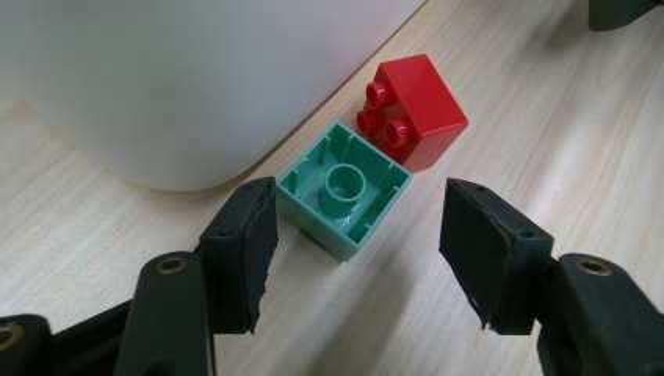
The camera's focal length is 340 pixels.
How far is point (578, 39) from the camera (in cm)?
18.6
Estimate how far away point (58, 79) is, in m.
0.061
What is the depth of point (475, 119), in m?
0.153
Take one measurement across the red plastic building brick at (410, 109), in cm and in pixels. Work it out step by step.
True span ~ 3.5 cm
Opposite edges: (375, 78), (449, 145)
Span in the image = sqrt((449 - 375)**2 + (145 - 78)**2) = 100 px
